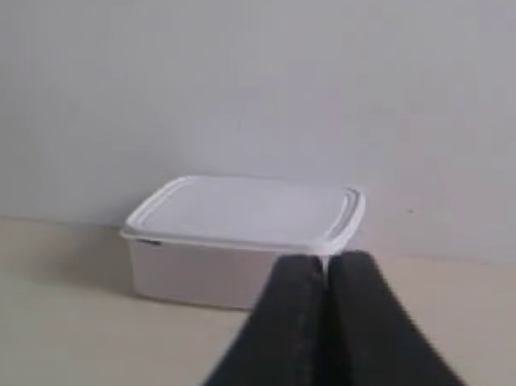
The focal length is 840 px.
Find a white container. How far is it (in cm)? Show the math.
Pixel: (205, 238)
Edges: (122, 233), (340, 250)
Span in pixels = sqrt((340 - 122)^2 + (250 - 233)^2) = 219 px
Real span ≈ 17.7 cm
Depth = focal length * real span / span in pixels = 840 * 17.7 / 219 = 67.9 cm
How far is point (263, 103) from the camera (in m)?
0.75
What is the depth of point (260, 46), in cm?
73.6
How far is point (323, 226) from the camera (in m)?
0.67
